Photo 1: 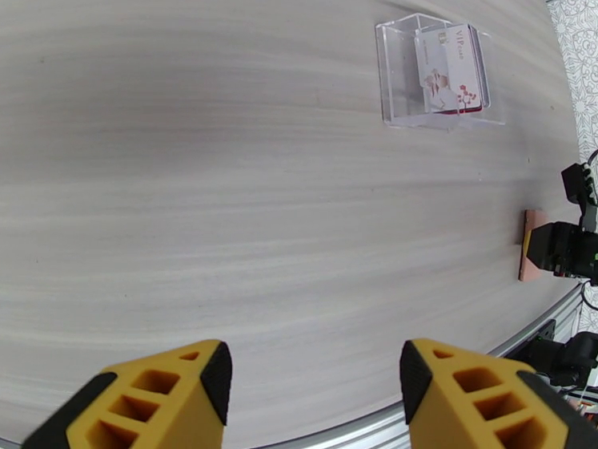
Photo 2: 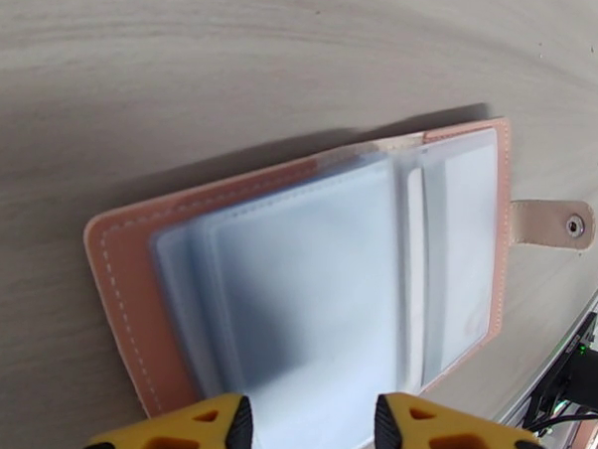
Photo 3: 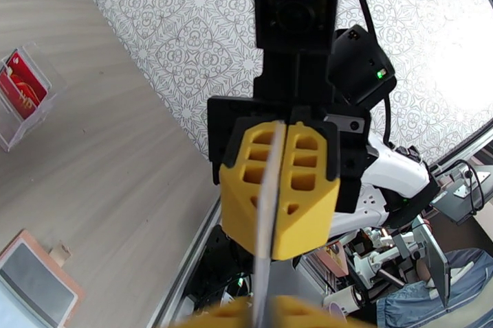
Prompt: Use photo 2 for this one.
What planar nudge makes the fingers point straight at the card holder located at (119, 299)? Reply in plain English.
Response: You point straight at the card holder located at (119, 299) after moving 0.040 m left and 0.033 m up.

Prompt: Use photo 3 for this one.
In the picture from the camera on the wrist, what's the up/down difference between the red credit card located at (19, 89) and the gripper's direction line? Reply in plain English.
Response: On the wrist cam picture, the red credit card located at (19, 89) is away from where the fingers aim, vertically, by 0.058 m up.

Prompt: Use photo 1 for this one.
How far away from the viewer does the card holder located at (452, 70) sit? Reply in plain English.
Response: In camera coordinates, the card holder located at (452, 70) has a depth of 0.284 m.

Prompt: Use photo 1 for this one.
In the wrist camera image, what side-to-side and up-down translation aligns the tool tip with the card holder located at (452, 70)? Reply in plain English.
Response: To point right at the card holder located at (452, 70), I need to shift 0.143 m right and 0.063 m up.

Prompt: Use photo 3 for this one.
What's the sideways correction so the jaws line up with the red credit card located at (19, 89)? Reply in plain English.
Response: The side-to-side move that centers the gripper on the red credit card located at (19, 89) is 0.313 m left.

